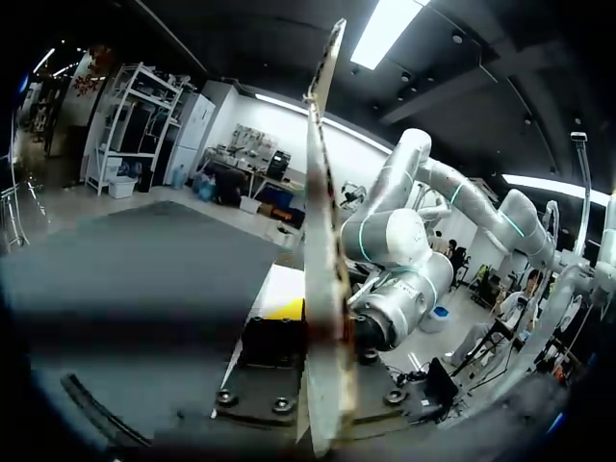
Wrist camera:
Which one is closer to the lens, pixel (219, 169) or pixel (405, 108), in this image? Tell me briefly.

Closer: pixel (405, 108)

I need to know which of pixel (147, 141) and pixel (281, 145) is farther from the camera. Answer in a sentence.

Pixel (281, 145) lies farther out.

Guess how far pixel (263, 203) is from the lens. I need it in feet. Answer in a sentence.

I'd say 13.8 feet.

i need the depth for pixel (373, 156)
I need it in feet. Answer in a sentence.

The camera is 15.5 feet from pixel (373, 156).

